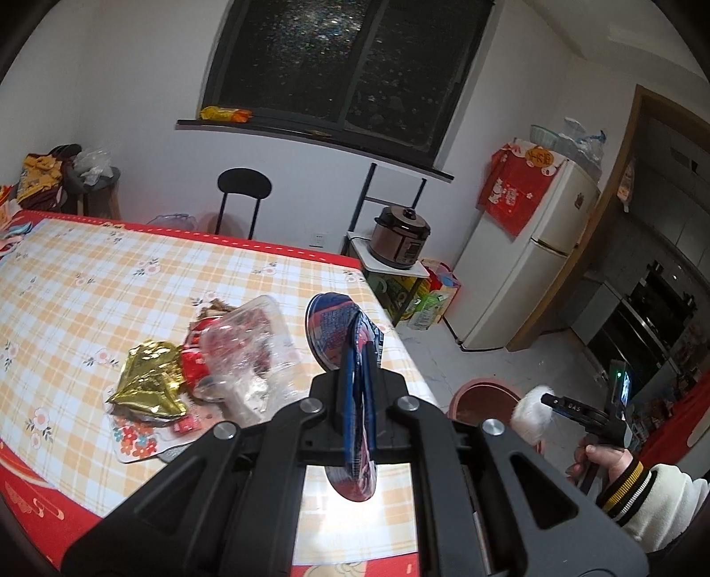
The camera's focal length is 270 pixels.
Question: From the camera, how far is pixel [286, 89]?
[a] 1.11 meters
[b] 0.67 meters
Answer: [a]

Question: How big is the depth gap between pixel [529, 303] and pixel [234, 182]?
[a] 0.32 meters
[b] 0.56 meters
Answer: [b]

Question: How far is pixel [510, 216] from me, looking through this camera?
[a] 3.57 meters
[b] 1.38 meters
[c] 2.22 meters
Answer: [b]

Question: What depth does the camera see pixel [517, 100] at?
[a] 1.25 meters
[b] 2.60 meters
[c] 0.60 meters
Answer: [a]

